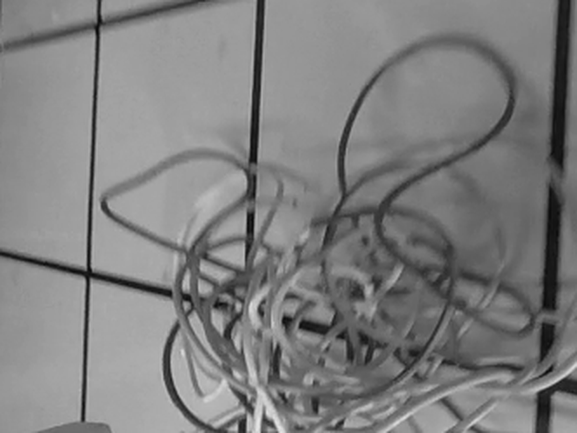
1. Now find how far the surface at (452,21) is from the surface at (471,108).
About 0.9 inches
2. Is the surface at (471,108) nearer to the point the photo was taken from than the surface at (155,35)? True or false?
True
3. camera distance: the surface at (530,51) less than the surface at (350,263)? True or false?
True
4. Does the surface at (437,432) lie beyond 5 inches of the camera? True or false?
True
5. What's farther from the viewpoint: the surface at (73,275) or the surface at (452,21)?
The surface at (73,275)
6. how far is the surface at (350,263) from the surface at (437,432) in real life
About 1.8 inches
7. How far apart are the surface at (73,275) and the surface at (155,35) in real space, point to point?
About 4.2 inches
